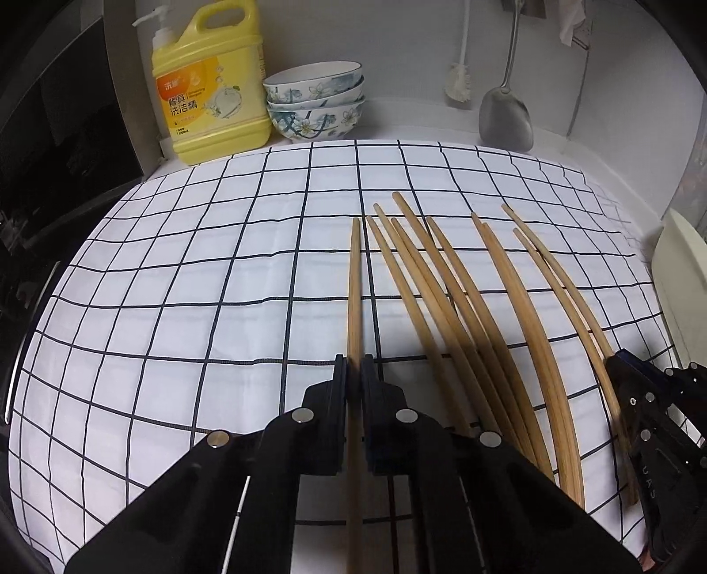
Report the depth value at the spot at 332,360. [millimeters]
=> 133 millimeters
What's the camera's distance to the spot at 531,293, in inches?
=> 6.2 inches
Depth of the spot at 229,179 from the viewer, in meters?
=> 0.239 meters
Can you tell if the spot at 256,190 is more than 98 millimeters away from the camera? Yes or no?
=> Yes
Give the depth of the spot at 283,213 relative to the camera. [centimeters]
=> 20.7 centimeters
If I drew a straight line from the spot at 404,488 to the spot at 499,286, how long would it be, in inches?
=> 5.3 inches
